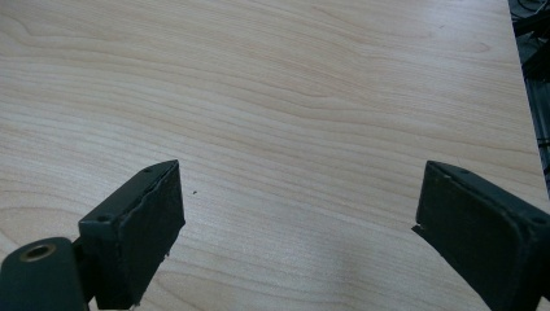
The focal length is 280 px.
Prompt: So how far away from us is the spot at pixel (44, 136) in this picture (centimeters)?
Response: About 15.7 centimeters from the camera.

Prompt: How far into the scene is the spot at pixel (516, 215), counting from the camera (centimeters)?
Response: I'd say 6.2 centimeters.

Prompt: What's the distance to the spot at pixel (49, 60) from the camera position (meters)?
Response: 0.190 meters, roughly.

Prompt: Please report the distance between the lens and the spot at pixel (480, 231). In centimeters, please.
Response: The camera is 7.2 centimeters from the spot at pixel (480, 231).

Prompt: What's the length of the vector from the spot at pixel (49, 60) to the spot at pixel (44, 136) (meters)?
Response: They're about 0.068 meters apart.

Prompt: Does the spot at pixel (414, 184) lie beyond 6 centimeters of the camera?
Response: Yes.

